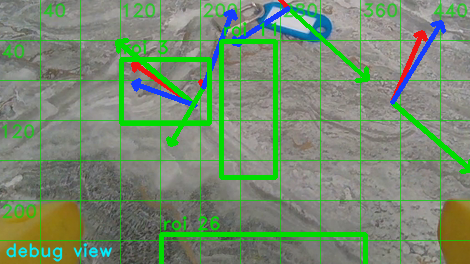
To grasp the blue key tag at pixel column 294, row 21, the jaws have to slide right.
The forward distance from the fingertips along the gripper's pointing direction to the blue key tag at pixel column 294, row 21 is 151 millimeters.
